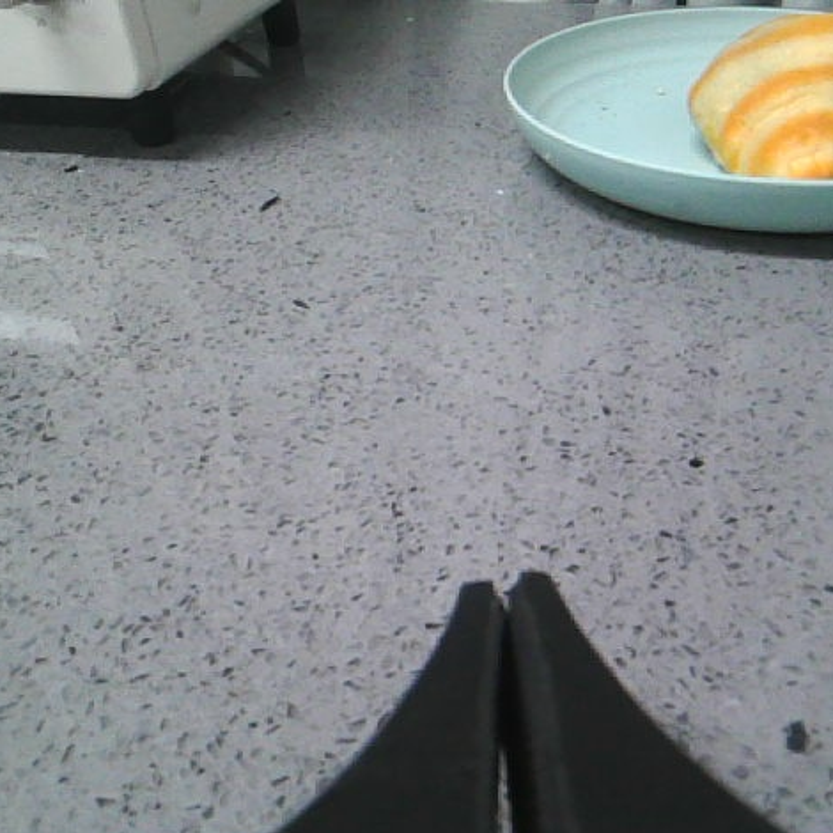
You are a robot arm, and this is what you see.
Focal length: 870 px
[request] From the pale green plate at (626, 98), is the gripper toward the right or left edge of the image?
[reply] left
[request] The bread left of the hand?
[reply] no
